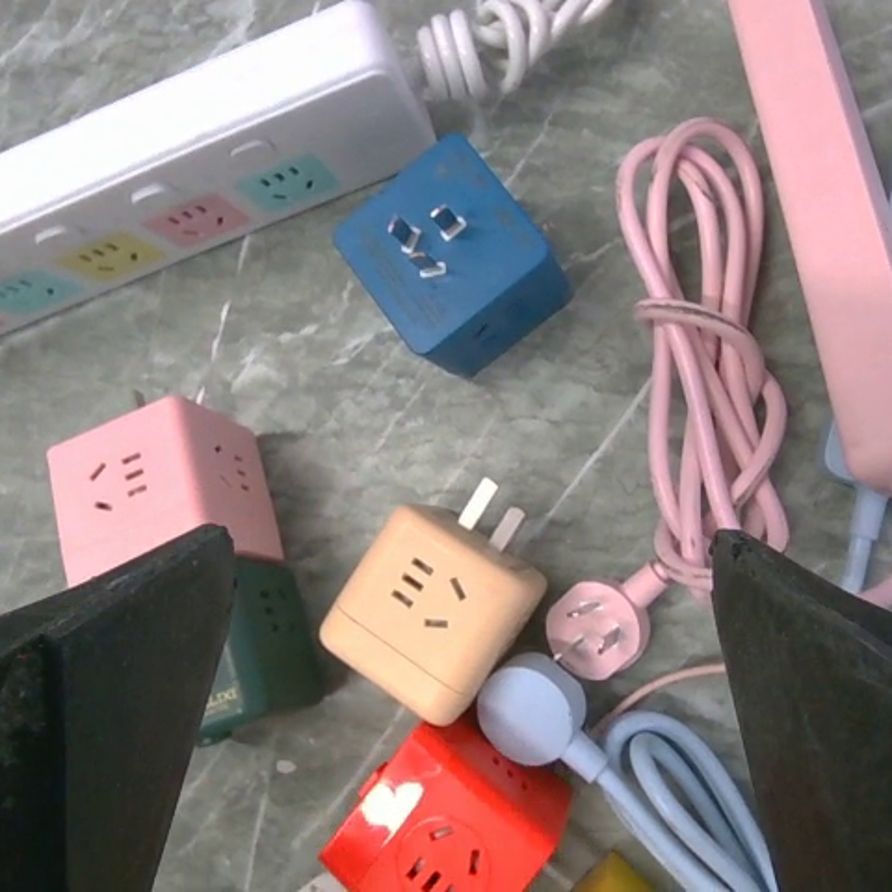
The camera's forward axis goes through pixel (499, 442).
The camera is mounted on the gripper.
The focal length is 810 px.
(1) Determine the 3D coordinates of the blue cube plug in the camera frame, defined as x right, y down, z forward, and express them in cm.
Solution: (-2.0, -6.6, 27.9)
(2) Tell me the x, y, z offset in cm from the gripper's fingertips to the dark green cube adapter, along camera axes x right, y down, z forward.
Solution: (-7.5, 6.5, 13.1)
